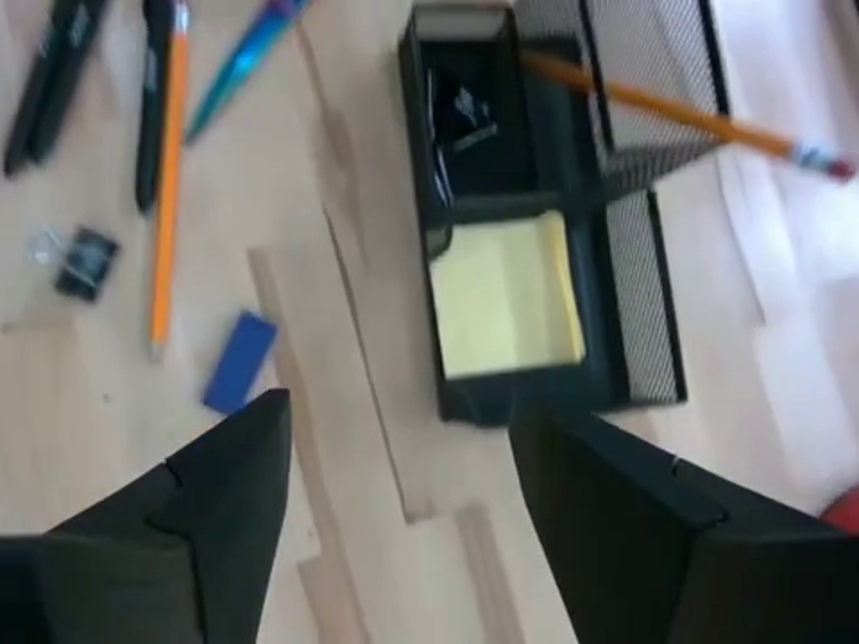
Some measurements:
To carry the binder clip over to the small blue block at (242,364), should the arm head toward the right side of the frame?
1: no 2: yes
2

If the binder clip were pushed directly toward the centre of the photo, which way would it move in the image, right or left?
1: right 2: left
1

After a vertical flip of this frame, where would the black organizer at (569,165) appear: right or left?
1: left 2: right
2

